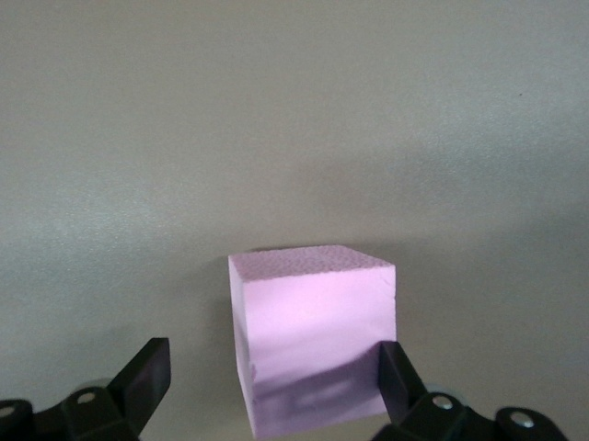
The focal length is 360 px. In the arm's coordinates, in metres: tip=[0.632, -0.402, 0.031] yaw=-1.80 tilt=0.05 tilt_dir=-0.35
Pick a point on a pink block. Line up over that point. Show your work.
Pink block: at (313, 335)
Where the gripper would land: (275, 359)
Offset right in the image ≈ 0.017 m
Offset up in the image ≈ 0.020 m
Image right, in the arm's axes = (cos(yaw), sin(yaw)) = (cos(-1.80), sin(-1.80)) = (-0.227, -0.974)
Image up, in the arm's axes = (-sin(yaw), cos(yaw)) = (0.974, -0.227)
Move = offset right · image right + offset up · image up = 0.017 · (-0.227, -0.974) + 0.020 · (0.974, -0.227) = (0.016, -0.021) m
New position = tip + move = (0.632, -0.402) + (0.016, -0.021) = (0.648, -0.423) m
Distance to move = √(0.016² + (-0.021)²) = 0.026 m
Lined up already (within 0.02 m)? 0.026 ≥ 0.02, so no
